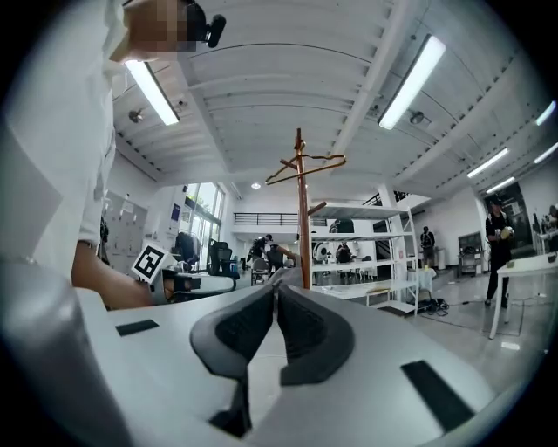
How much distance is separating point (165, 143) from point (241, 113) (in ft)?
5.157

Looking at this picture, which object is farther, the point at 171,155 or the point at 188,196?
the point at 188,196

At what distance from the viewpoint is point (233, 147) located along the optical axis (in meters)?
2.062

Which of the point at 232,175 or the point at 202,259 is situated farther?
the point at 202,259

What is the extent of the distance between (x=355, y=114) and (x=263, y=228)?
5.449 meters

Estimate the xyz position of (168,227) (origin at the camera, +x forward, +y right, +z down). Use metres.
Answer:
(3.093, -3.108, 0.183)

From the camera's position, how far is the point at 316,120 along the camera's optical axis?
154.3 cm

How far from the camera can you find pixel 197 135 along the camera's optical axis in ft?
5.603

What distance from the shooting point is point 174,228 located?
334.3 centimetres

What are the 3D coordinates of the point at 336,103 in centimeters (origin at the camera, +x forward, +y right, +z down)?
(124.4, 71.2, -146.3)

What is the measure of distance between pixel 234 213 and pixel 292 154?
4.705m

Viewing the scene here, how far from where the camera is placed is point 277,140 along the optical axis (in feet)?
6.335

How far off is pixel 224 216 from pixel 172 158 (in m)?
3.897

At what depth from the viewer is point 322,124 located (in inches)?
62.57

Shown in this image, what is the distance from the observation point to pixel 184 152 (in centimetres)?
202.5

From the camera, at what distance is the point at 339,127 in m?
1.594

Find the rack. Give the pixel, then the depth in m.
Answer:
[303, 202], 0.509 m
